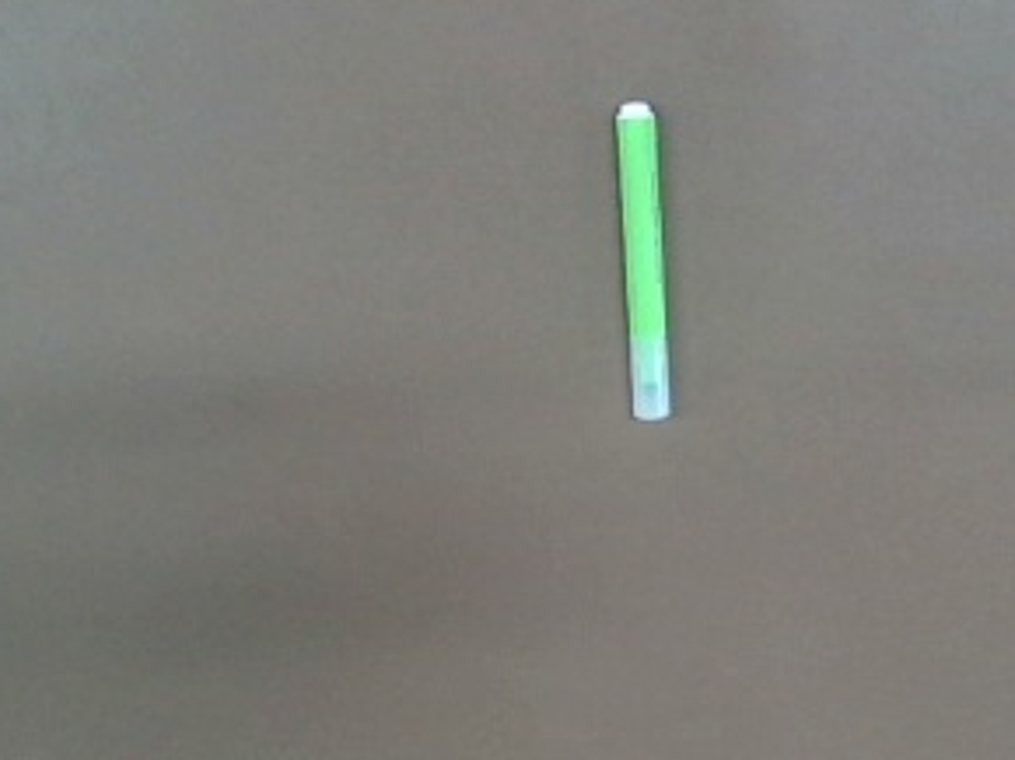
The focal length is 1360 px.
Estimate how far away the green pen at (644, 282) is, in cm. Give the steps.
Physical size ≈ 13.3 cm
Endpoints: (635, 102), (652, 417)
Size in the image = √((652 − 635)² + (417 − 102)²) = 315 px
Depth = focal length × physical size / size in the image = 1360 × 13.3 / 315 = 57.4 cm
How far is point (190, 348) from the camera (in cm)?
58.6
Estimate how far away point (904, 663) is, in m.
0.599
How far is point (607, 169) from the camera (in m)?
0.570
